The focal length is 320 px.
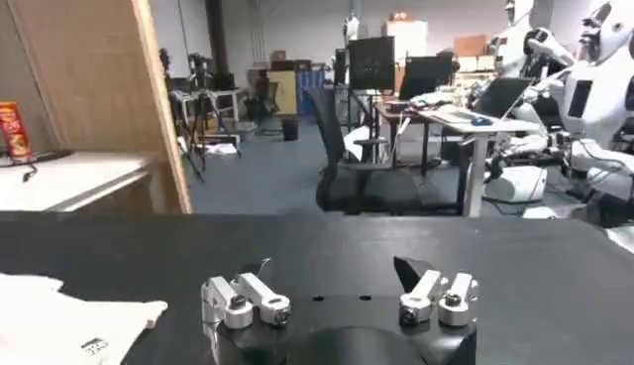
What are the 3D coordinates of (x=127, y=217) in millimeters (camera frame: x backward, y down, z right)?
(-673, 64, -404)

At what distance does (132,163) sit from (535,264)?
1.220 metres

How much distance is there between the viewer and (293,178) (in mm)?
3586

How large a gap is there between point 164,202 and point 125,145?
0.389 m

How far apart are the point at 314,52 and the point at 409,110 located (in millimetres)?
5177

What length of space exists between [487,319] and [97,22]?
1.669 m

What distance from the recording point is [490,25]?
6488mm

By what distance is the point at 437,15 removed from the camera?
6463mm

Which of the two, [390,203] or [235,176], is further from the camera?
[235,176]

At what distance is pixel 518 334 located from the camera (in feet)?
1.090

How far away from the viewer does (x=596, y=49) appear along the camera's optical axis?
1.515 meters

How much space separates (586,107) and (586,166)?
1.247ft

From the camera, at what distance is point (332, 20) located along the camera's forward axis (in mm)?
6664

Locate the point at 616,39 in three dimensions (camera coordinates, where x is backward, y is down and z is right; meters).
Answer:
(-1.449, -0.668, 1.345)

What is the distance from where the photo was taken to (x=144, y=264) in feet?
1.625

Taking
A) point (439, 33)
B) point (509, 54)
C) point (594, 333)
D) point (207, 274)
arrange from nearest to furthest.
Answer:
point (594, 333) < point (207, 274) < point (509, 54) < point (439, 33)

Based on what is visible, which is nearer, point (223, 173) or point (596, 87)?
point (596, 87)

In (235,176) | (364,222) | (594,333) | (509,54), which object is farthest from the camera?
(235,176)

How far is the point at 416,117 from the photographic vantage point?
206.2cm

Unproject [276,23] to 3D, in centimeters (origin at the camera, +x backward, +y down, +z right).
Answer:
(-675.1, -343.4, -89.9)

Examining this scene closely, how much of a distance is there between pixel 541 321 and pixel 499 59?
275.4 cm

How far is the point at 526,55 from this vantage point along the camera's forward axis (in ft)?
8.275
